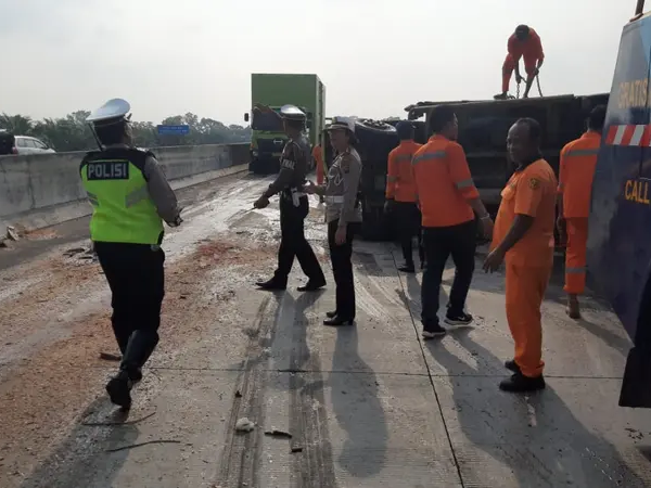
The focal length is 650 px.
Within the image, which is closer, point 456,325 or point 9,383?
point 9,383

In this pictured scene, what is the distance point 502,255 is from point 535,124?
0.91 m

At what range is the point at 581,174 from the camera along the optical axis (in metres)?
5.77

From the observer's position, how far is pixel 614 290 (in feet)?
12.5

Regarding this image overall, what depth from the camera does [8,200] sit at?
10.5 metres

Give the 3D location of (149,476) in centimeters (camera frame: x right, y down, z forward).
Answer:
(-93, 122, 339)

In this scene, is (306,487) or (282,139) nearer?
(306,487)

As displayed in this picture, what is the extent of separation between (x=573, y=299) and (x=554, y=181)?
2.33 metres

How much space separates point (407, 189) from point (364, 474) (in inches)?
205

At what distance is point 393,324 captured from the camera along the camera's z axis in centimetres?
612

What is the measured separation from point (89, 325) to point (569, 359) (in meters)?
4.17

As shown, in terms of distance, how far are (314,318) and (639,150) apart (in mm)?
3539

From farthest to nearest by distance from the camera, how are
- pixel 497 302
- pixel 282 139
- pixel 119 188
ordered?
pixel 282 139 > pixel 497 302 > pixel 119 188

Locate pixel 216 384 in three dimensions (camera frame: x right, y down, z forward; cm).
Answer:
(-78, 100, 461)

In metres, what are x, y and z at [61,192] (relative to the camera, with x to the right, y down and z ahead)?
(-5.18, -1.01, 12.65)

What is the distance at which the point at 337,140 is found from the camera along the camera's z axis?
5.86 meters

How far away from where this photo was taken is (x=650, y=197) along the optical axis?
11.0ft

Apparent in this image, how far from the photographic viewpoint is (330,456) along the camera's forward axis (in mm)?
3660

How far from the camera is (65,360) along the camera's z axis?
198 inches

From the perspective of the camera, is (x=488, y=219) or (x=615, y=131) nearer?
(x=615, y=131)

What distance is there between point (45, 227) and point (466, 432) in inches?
374

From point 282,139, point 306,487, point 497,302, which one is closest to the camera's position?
point 306,487

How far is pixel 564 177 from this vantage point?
5906mm
